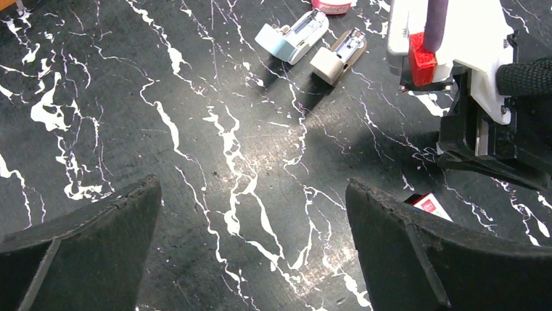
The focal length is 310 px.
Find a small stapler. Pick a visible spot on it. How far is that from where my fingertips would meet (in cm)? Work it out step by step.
Where the fingertips would meet: at (252, 182), depth ≈ 14.9 cm
Small stapler: at (332, 60), depth ≈ 22.8 cm
Ahead = object depth - fingertip depth = 22.8 - 14.9 = 7.9 cm
Right of the fingertips ≈ 5.7 cm
Down from the fingertips ≈ -7.9 cm
Total distance = sqrt(ahead^2 + right^2 + down^2) = sqrt(7.9^2 + 5.7^2 + (-7.9)^2) = 12.5 cm
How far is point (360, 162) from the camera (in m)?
0.28
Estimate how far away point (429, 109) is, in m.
0.30
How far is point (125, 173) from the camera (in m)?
0.27
